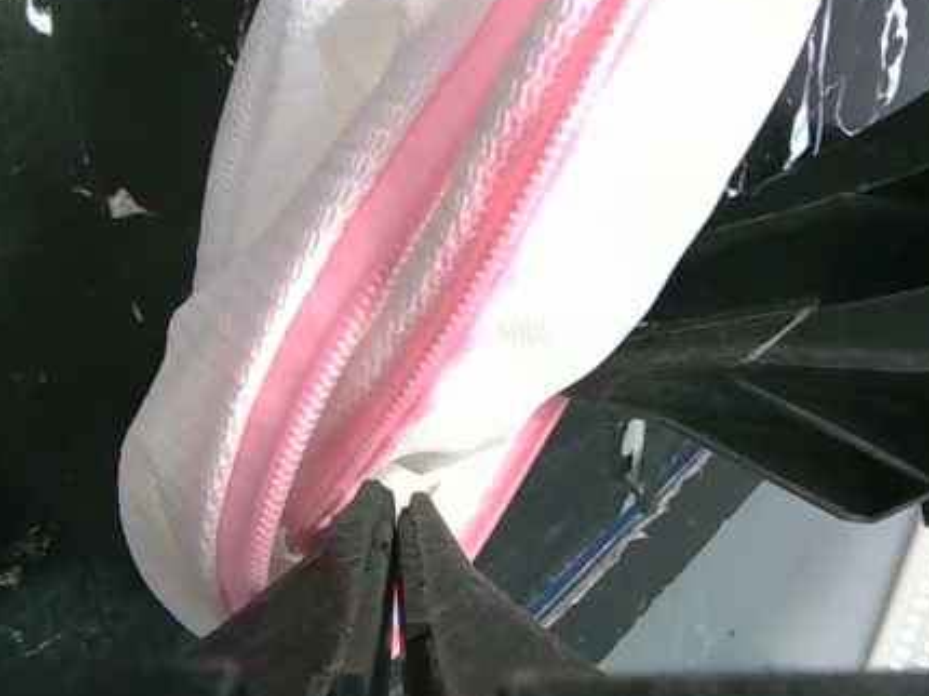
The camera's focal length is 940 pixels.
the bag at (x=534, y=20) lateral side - right
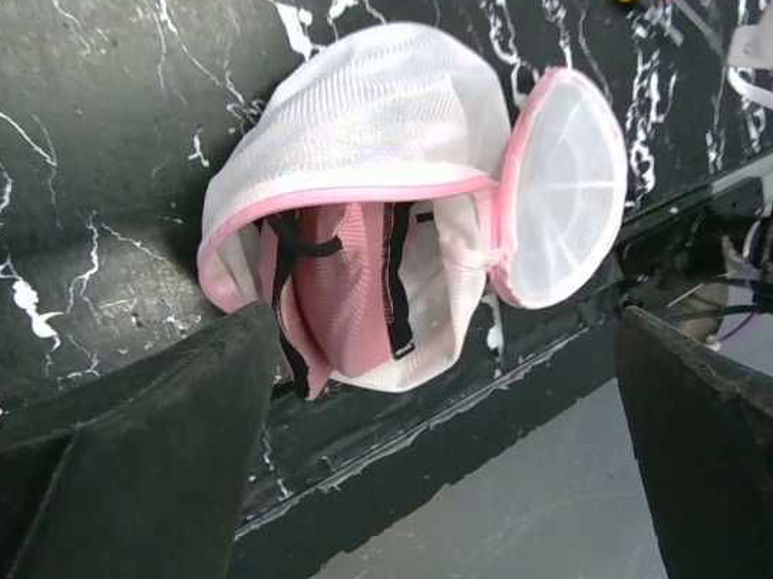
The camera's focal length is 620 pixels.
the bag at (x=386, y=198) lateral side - left
